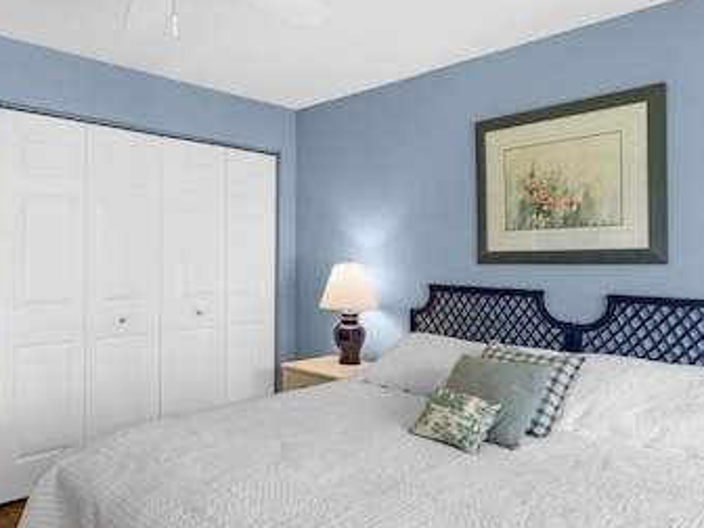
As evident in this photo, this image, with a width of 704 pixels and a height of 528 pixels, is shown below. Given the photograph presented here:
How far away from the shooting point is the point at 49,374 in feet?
9.92

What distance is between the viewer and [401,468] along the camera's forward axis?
68.0 inches

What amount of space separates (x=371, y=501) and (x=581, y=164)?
198 cm

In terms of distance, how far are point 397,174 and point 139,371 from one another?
2.00m

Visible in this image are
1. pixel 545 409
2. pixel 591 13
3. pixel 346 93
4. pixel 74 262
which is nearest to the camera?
pixel 545 409

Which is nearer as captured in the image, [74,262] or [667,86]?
[667,86]

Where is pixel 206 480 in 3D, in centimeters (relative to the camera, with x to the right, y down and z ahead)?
(-41, 61, 157)

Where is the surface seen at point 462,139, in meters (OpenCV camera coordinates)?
(0.63, -0.72, 3.21)

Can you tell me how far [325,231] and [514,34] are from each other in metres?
1.82

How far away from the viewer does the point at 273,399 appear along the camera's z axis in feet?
8.17

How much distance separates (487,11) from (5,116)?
2.46 m

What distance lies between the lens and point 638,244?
2.55m

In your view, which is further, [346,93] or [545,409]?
[346,93]

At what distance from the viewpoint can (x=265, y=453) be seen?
1.80 m

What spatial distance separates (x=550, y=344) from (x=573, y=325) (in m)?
0.16

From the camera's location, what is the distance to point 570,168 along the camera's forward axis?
275 cm

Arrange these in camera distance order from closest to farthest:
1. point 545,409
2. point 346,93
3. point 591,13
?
1. point 545,409
2. point 591,13
3. point 346,93

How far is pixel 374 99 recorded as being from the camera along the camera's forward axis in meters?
3.68

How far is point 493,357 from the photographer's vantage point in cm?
244

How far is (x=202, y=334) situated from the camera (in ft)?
12.2

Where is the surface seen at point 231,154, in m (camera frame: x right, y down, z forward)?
(-0.83, -0.76, 3.84)

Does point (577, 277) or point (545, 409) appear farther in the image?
point (577, 277)

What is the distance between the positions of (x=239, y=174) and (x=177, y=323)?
1.11m
